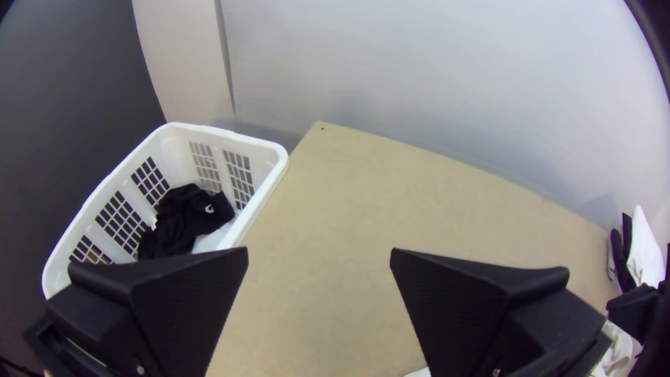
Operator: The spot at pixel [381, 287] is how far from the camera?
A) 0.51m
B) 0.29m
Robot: B
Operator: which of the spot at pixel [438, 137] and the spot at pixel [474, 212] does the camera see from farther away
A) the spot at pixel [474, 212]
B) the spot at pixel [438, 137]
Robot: B
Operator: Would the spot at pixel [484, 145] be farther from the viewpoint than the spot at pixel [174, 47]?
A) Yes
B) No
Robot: B
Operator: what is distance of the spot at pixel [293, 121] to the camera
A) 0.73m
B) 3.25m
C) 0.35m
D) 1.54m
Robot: A
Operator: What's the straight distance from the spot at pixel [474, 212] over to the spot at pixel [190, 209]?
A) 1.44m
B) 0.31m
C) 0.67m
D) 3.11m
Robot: C
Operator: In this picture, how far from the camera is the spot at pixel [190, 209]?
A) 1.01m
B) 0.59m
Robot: B
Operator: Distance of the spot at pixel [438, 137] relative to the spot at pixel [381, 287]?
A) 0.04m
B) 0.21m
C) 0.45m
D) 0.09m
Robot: C
